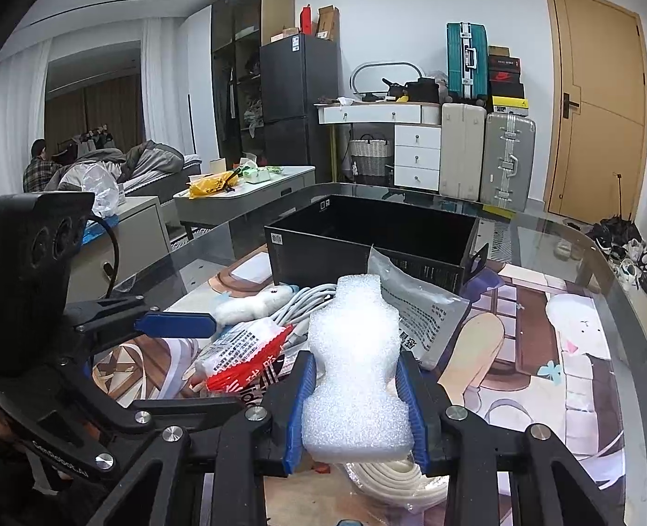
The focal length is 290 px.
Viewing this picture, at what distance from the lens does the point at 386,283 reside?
0.633 ft

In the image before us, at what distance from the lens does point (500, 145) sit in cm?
149.6

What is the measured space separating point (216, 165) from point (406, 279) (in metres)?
1.438

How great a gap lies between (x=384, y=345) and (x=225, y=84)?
130.59 inches

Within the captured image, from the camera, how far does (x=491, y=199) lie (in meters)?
1.697

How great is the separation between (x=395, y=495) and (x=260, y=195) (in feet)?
3.995

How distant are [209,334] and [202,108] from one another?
3.472m

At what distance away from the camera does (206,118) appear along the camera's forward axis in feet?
9.234

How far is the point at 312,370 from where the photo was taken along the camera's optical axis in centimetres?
10.6

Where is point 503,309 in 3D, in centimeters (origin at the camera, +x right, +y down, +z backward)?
(17.8, 4.4, -24.0)

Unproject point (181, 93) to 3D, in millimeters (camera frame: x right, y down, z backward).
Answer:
(-1820, -2139, -2787)

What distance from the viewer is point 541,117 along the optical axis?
5.064 feet

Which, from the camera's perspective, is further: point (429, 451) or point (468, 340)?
point (468, 340)

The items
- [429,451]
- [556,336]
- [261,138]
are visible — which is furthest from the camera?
[261,138]

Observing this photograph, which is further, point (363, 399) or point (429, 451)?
point (363, 399)

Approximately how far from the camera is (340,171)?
2.523 metres

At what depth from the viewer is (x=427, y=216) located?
0.286m

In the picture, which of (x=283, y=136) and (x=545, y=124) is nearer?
(x=545, y=124)

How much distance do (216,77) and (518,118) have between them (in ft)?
9.490

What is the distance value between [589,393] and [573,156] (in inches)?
96.18

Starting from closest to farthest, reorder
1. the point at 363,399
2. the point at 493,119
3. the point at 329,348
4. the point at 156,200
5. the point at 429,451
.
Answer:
1. the point at 429,451
2. the point at 363,399
3. the point at 329,348
4. the point at 156,200
5. the point at 493,119

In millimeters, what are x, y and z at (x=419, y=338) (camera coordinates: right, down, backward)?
(65, 51, -182)

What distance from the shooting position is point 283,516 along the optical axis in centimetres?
10.6
